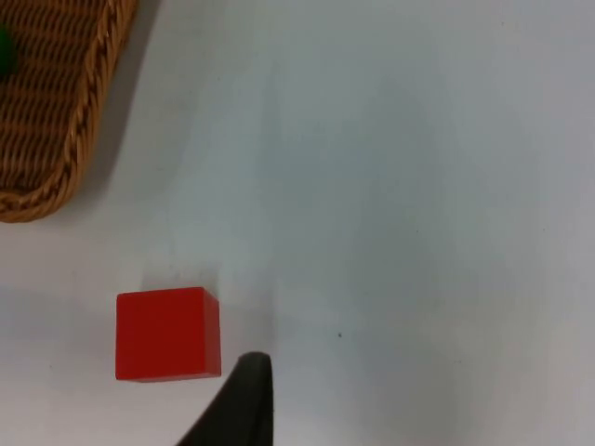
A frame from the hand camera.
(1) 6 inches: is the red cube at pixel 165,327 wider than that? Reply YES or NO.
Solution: NO
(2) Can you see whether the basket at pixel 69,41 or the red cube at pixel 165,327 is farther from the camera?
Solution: the basket
